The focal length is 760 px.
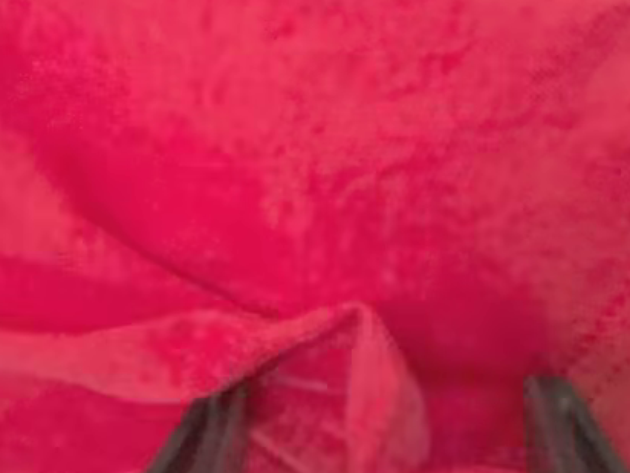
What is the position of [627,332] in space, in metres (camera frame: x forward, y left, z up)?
(0.106, -0.046, -0.014)

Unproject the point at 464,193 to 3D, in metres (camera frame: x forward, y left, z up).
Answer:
(0.107, -0.021, 0.006)

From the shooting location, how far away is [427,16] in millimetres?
106

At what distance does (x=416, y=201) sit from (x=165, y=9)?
0.045 meters

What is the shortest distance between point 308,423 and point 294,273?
2.3 cm

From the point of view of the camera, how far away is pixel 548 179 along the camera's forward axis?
0.342 feet

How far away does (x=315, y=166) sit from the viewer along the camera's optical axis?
0.112 metres

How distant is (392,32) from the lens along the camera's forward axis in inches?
4.24

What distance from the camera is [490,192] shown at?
0.347 ft

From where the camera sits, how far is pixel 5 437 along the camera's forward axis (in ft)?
0.406

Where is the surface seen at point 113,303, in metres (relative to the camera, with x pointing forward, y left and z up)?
(0.117, 0.031, -0.010)

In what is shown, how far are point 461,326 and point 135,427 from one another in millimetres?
54

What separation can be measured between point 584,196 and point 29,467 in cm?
9.7

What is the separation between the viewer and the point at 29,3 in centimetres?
12.0

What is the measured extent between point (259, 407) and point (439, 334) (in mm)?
29

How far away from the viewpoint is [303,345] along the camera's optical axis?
110mm

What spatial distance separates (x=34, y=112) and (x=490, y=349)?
7.7cm

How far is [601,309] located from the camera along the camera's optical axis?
106 mm
